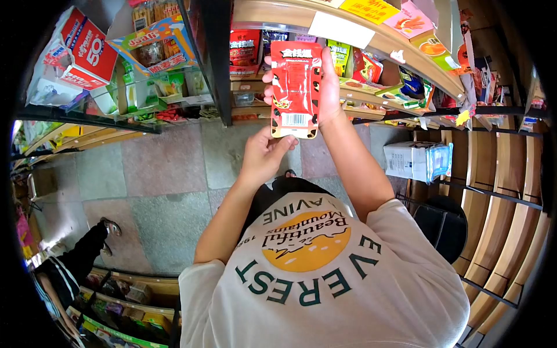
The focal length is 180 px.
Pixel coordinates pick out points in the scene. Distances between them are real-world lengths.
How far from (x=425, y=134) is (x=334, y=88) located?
2413 millimetres

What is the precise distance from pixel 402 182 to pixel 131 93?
2.413 metres

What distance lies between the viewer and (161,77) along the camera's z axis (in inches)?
14.34

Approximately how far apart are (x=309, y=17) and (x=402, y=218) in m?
0.314

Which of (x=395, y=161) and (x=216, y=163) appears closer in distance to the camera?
(x=216, y=163)

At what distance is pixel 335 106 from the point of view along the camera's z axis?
0.255 metres

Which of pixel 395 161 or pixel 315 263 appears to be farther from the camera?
pixel 395 161

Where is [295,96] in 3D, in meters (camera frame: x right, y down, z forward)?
(0.017, -0.113, 0.253)

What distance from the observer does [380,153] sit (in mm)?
1551

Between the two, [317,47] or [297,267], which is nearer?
[297,267]

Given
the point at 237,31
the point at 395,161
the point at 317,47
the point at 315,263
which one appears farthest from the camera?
the point at 395,161

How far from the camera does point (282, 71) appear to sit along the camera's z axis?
0.752 ft

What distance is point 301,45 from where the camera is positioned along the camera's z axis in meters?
0.210

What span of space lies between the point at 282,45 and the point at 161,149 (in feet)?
3.932

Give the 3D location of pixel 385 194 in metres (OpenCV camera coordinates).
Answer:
(0.174, 0.039, 0.268)

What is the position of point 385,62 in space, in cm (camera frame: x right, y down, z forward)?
(33.1, -35.7, 43.1)

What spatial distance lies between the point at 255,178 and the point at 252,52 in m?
0.291

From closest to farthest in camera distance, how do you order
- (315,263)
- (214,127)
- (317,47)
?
(315,263), (317,47), (214,127)

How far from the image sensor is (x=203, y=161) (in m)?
1.133

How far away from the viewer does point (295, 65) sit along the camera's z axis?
223 mm

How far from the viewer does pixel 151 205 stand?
102.9 centimetres

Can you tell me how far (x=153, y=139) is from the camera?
99.8 centimetres

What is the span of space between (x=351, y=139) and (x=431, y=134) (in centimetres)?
245.8
